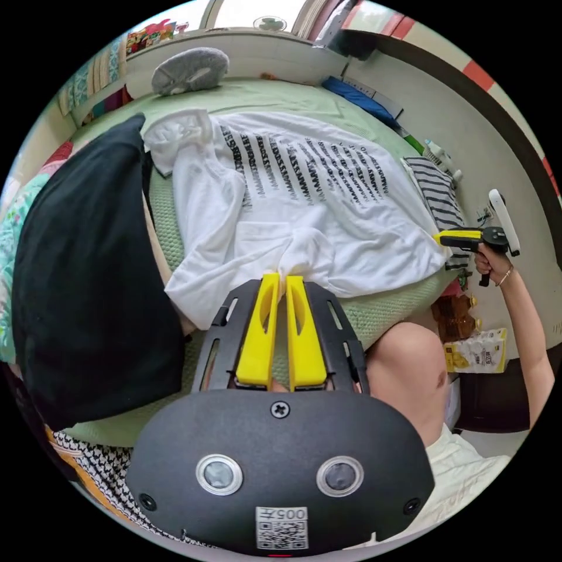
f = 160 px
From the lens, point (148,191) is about 0.224m away.
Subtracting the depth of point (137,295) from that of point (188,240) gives 0.085m.
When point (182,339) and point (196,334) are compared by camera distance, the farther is point (196,334).
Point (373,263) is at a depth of 0.286m.
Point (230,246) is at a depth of 0.226m.
